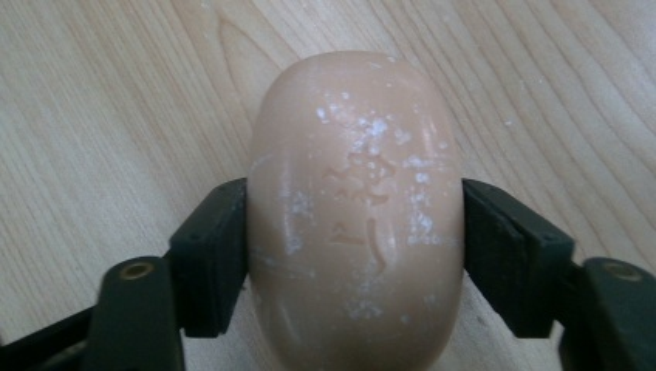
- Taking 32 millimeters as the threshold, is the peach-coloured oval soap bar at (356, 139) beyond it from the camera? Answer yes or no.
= Yes
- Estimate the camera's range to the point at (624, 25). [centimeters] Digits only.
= 11
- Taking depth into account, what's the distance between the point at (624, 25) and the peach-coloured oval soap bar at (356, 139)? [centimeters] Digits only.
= 11
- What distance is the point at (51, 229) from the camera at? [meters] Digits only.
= 0.11
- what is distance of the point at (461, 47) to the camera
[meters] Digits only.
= 0.11
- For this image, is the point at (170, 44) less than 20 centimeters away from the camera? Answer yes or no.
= Yes
